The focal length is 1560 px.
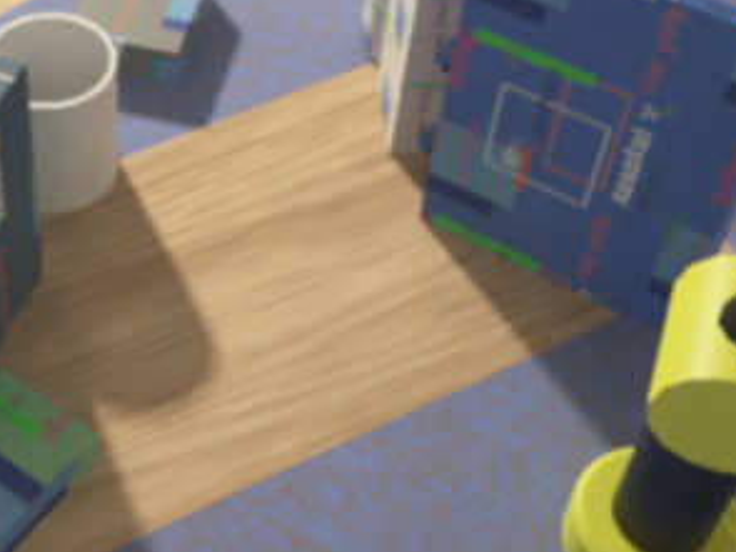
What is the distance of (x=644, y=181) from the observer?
855mm

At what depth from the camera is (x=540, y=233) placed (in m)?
0.921

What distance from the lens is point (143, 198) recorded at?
3.118ft

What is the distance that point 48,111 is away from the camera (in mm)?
866

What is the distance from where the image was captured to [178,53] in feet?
3.253

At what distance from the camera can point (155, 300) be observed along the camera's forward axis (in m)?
0.903

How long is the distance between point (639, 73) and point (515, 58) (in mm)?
67

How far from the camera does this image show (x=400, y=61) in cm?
94.9

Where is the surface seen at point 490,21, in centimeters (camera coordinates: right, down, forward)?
(6.3, -13.3, 82.9)

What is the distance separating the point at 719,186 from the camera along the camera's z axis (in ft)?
2.732

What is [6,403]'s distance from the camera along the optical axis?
32.06 inches

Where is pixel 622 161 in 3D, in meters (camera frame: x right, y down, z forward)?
(0.131, -0.061, 0.853)

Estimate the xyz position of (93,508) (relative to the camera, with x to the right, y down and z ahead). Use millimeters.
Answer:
(-144, 123, 815)
